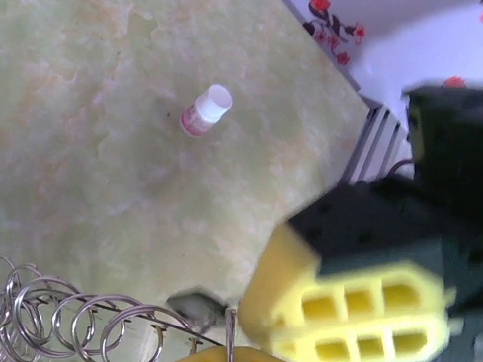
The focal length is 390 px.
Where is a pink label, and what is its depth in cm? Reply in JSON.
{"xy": [191, 120], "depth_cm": 35.9}
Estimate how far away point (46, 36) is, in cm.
31.9
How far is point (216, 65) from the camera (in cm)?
43.7
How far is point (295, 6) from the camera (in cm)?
62.8
